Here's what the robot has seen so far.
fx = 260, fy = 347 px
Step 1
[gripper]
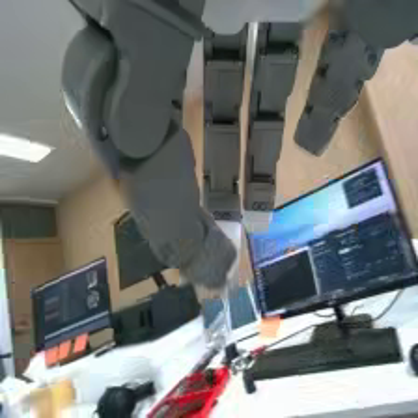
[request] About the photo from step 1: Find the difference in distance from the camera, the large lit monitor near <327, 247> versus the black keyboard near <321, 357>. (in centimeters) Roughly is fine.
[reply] ~18 cm
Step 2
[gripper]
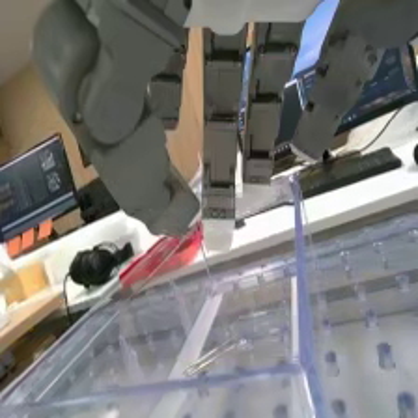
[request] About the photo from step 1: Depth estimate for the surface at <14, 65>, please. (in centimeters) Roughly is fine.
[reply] ~246 cm
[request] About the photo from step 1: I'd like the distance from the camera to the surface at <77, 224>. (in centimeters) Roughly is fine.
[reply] ~412 cm
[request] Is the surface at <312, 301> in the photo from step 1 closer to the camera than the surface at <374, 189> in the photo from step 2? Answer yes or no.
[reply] no
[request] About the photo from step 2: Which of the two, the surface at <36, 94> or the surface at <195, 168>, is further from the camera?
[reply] the surface at <36, 94>
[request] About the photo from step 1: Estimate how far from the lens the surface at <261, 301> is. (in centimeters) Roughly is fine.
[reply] ~102 cm
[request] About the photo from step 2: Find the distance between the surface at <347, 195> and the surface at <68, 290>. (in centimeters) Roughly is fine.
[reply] ~90 cm
